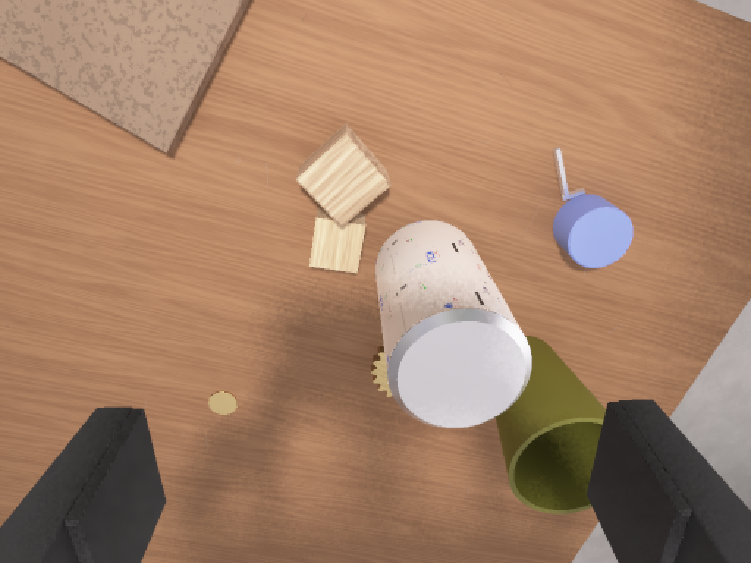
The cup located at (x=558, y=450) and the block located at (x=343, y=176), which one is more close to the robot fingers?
Should be the block.

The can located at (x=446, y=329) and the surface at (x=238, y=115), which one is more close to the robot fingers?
Should be the can located at (x=446, y=329).

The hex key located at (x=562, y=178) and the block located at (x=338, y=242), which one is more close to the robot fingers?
Should be the block.

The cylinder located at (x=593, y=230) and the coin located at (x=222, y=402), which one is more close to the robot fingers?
Should be the cylinder.

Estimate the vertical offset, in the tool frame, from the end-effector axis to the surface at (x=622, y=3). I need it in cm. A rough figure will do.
Nudge it 7 cm up.

